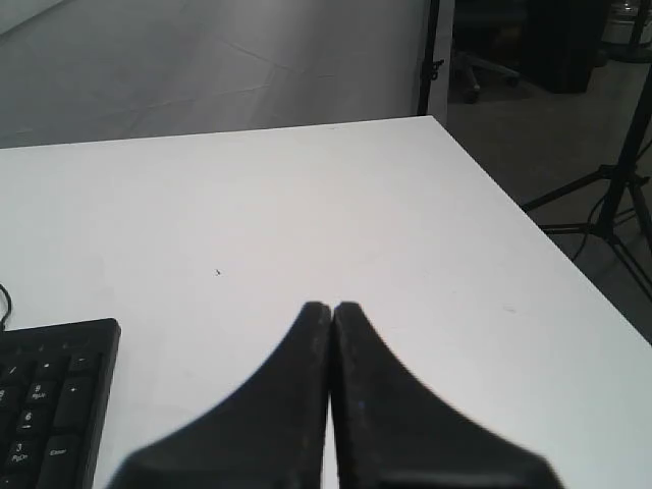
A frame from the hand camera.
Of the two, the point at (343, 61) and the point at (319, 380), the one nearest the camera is the point at (319, 380).
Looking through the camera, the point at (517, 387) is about 0.324 m away.
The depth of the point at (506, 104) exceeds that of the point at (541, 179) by 0.865 m.
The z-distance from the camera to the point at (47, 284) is 0.407 m.
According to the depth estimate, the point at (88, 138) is 1.086 m from the camera.
